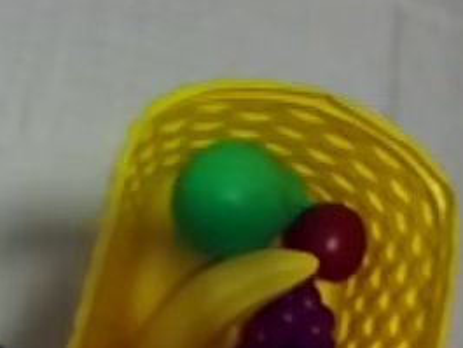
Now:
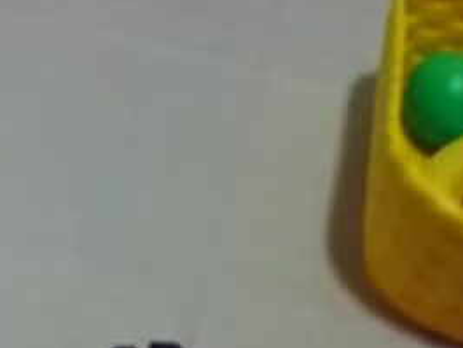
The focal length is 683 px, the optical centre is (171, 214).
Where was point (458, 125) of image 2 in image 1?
[229, 244]
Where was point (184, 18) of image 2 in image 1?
out of view
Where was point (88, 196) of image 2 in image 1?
out of view
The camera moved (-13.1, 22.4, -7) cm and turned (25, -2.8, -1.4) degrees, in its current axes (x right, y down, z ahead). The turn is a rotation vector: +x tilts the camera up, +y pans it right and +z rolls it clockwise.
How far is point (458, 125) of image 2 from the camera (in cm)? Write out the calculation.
Match in image 1: (229, 244)
Lens distortion: too large to triangulate
Depth ≈ 39.1 cm
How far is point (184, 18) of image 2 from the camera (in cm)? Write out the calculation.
Match in image 1: out of view, so can't triangulate
Depth ≈ 47.5 cm
